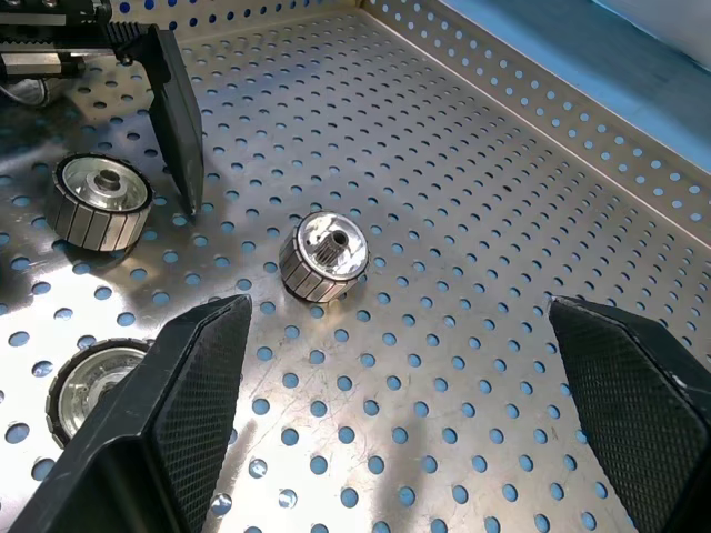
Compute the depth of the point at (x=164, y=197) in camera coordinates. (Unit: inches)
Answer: 8.2 in
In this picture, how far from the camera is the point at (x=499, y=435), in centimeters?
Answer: 18.7 cm
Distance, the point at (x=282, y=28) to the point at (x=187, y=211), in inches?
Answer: 8.3 in
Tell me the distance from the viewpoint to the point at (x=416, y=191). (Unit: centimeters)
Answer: 26.4 cm
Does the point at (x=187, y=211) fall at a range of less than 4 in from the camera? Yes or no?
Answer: no
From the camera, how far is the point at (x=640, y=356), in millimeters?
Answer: 69 mm
